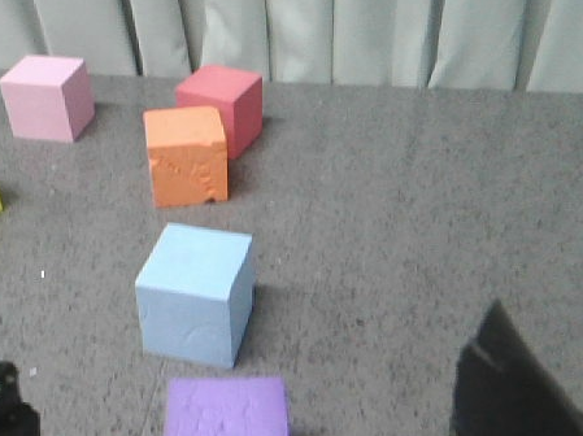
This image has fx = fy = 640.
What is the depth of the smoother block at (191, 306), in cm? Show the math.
True span ≈ 8.4 cm
Edge pixels: (181, 359), (206, 229)
Span in pixels = √((206 - 181)² + (359 - 229)²) = 132 px
Distance from the camera = focal length · true span / span in pixels = 640 · 8.4 / 132 = 40.7 cm
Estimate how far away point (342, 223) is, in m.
0.52
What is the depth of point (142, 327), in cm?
40.1
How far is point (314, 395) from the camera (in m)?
0.39
